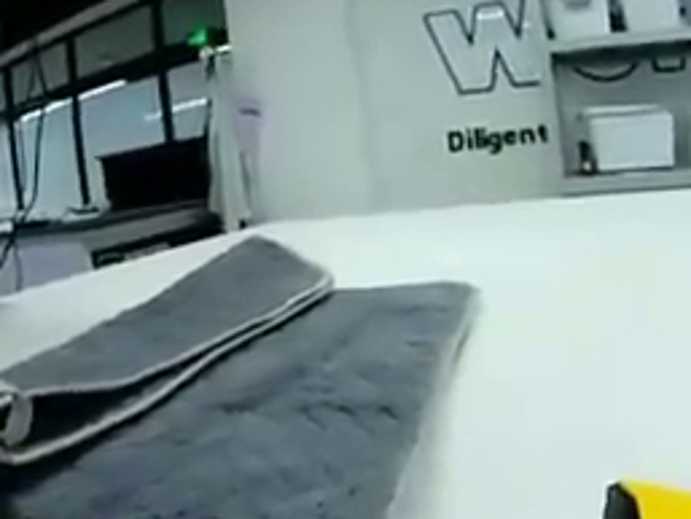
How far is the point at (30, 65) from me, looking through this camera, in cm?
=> I'd estimate 446.7 centimetres.
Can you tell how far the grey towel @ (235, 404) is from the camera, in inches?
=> Its depth is about 10.6 inches.
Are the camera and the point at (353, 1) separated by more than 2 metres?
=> yes
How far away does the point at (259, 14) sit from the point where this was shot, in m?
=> The camera is 2.922 metres from the point at (259, 14).
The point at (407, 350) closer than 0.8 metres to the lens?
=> yes
